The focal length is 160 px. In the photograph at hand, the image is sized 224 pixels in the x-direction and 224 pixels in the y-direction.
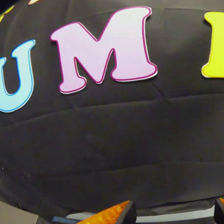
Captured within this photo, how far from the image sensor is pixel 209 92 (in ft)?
1.62

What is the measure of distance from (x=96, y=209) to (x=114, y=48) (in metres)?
0.98

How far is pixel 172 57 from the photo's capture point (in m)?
0.48

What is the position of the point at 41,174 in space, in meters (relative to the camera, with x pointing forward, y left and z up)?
(0.768, 0.427, -0.347)

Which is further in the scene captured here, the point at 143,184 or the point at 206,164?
the point at 143,184

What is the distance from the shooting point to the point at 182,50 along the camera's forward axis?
465 millimetres

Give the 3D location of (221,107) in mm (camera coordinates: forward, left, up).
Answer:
(500, -402, 35)

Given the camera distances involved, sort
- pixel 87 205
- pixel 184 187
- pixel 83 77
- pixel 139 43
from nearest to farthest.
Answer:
pixel 139 43 < pixel 83 77 < pixel 184 187 < pixel 87 205

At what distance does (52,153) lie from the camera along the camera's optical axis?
2.305ft

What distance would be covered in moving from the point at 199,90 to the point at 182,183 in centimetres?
53.2

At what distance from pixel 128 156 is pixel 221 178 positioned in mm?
518

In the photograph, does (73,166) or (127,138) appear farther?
(73,166)

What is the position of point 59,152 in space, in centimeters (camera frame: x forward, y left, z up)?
(69.4, 25.7, -19.2)

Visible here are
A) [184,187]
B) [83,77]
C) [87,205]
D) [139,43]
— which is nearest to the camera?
[139,43]

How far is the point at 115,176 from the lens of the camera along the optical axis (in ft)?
2.27

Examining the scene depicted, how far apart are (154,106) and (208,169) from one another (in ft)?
1.46

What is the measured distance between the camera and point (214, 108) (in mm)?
509

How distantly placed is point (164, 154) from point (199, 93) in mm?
318

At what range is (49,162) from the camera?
2.380 ft

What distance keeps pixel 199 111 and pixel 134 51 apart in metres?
0.35

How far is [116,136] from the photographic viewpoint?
0.62 metres

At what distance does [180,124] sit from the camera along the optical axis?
1.830 feet

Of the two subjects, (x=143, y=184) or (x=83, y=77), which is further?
(x=143, y=184)
